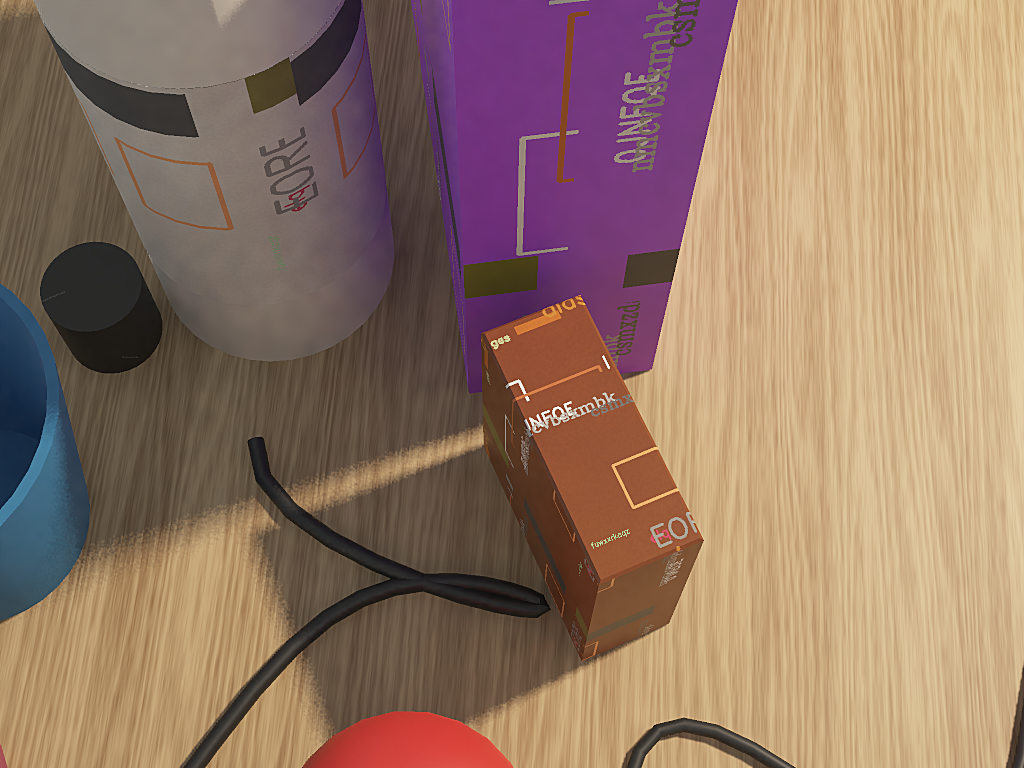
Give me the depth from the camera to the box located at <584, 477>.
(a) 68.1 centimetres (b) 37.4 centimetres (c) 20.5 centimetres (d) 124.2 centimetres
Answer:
b
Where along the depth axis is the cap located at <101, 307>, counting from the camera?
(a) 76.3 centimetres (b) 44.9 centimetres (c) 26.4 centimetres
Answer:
b
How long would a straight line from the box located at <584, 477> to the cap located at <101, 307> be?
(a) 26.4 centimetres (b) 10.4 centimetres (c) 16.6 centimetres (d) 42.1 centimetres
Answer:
c
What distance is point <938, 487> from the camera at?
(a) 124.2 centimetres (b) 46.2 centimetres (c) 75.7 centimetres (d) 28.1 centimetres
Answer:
b
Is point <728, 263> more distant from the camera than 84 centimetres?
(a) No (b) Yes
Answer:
a
